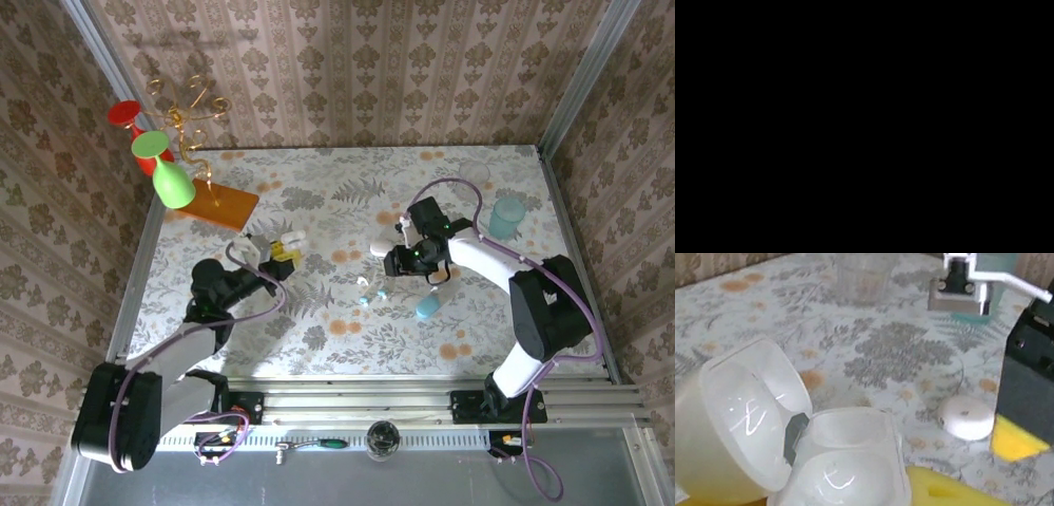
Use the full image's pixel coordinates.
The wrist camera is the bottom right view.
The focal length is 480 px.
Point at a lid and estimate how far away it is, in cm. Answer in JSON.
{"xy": [734, 418], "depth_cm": 6.6}
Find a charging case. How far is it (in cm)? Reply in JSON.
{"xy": [837, 505], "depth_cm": 6.5}
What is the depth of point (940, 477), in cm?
8.2
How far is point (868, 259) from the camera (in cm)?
61.3
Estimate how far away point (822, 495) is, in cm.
6.6
